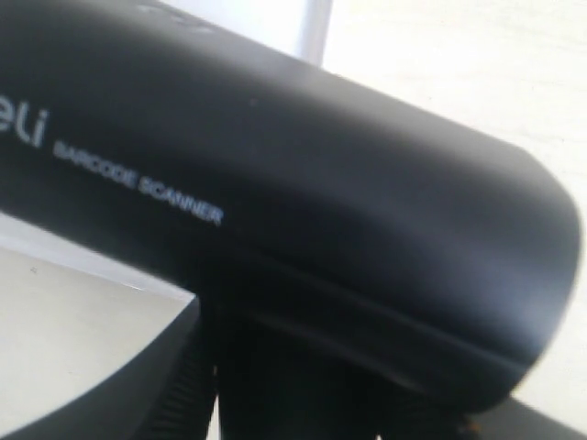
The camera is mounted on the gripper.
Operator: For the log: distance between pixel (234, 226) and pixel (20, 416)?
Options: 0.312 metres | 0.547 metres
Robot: 0.312 metres
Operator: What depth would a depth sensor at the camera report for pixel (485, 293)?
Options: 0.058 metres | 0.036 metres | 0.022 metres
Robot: 0.058 metres
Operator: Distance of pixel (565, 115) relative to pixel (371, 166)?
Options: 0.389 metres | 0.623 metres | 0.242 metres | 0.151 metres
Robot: 0.151 metres
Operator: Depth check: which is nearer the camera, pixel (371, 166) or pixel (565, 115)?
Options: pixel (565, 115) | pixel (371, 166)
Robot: pixel (371, 166)
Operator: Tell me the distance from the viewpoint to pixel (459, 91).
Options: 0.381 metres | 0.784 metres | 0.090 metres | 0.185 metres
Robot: 0.185 metres
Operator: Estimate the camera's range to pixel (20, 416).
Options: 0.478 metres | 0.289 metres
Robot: 0.289 metres
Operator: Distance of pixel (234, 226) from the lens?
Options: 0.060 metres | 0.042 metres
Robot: 0.060 metres
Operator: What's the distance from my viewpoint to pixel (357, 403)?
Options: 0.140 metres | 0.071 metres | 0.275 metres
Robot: 0.071 metres
